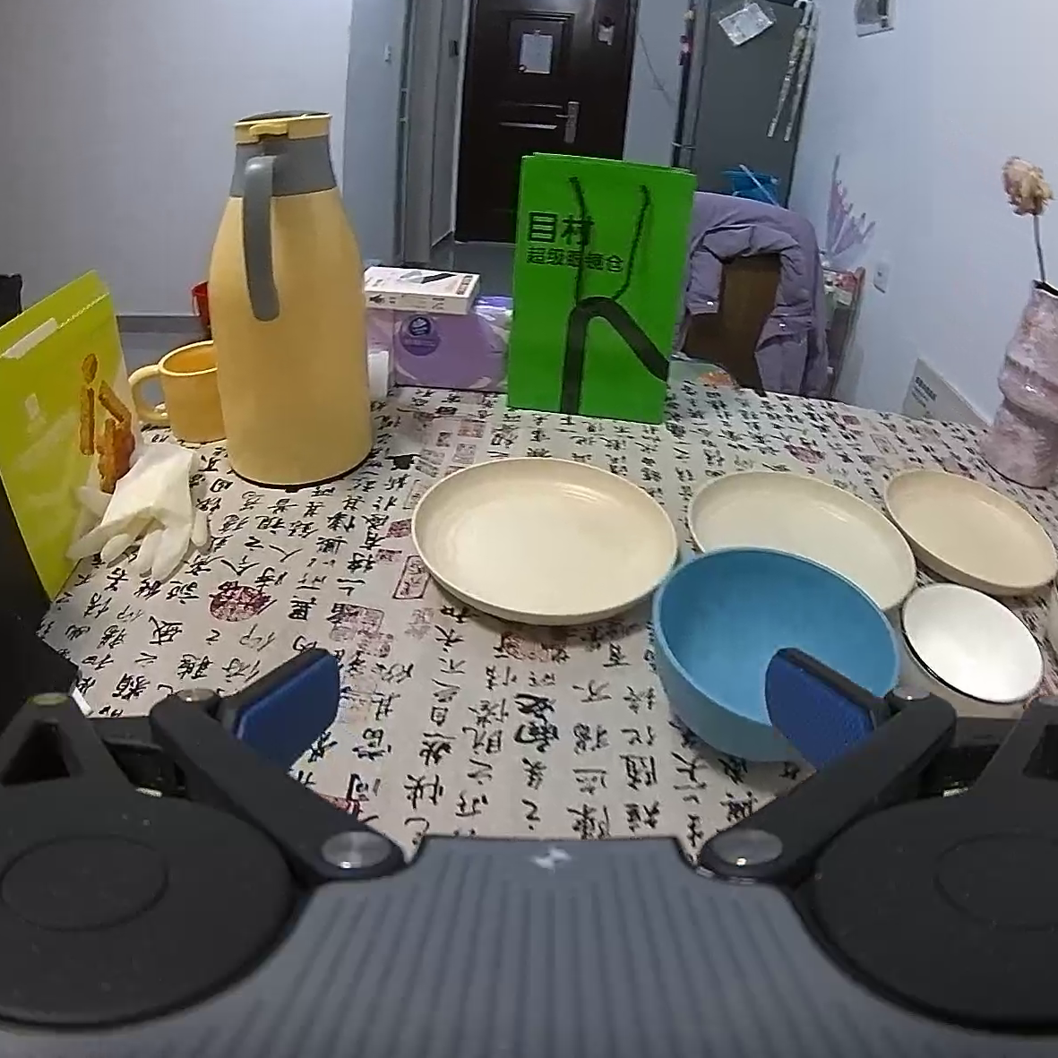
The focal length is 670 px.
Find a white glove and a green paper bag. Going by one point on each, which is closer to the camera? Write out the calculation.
White glove: at (151, 505), depth ≈ 46.7 cm
Green paper bag: at (599, 279), depth ≈ 66.3 cm
Depths: 46.7 < 66.3
Answer: white glove
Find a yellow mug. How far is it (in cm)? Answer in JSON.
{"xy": [186, 372], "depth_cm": 64.2}
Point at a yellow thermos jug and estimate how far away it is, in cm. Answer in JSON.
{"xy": [286, 275], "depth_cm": 47.5}
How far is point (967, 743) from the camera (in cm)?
8.0
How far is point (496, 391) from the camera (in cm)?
77.0
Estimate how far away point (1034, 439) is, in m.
0.68
